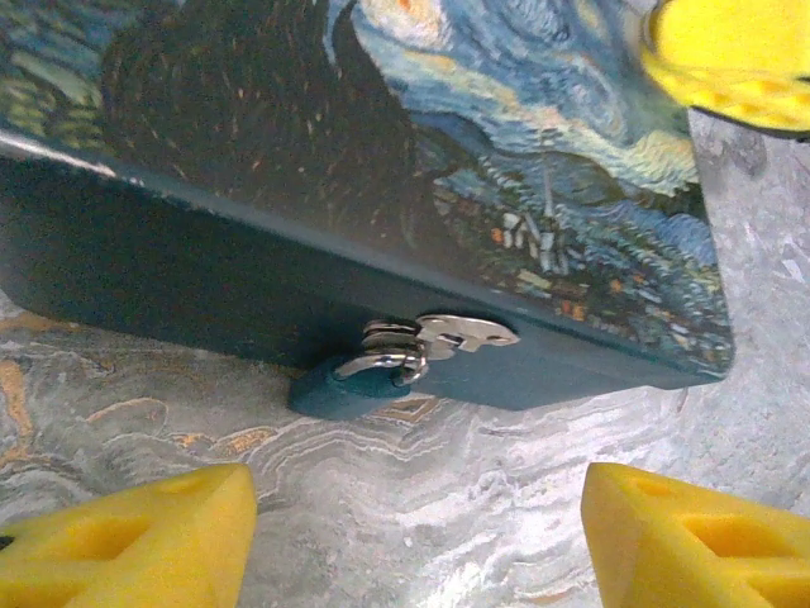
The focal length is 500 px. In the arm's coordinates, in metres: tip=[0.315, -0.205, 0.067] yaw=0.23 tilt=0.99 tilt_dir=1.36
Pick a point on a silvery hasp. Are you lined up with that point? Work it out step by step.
Silvery hasp: at (437, 337)
Where the gripper would land if it went straight down: (312, 500)
Gap right in the image: about 0.002 m
Gap up in the image: about 0.029 m
Image right, in the arm's axes = (cos(yaw), sin(yaw)) = (cos(0.23), sin(0.23)) = (0.974, 0.228)
Image up, in the arm's axes = (-sin(yaw), cos(yaw)) = (-0.228, 0.974)
Move = gap right * image right + gap up * image up = 0.002 * (0.974, 0.228) + 0.029 * (-0.228, 0.974) = (-0.005, 0.029) m
Target = tip + move = (0.315, -0.205) + (-0.005, 0.029) = (0.310, -0.176) m
Length of the move = sqrt((-0.005)^2 + 0.029^2) = 0.029 m
Lined up (within 0.02 m)? 0.029 >= 0.02, so no
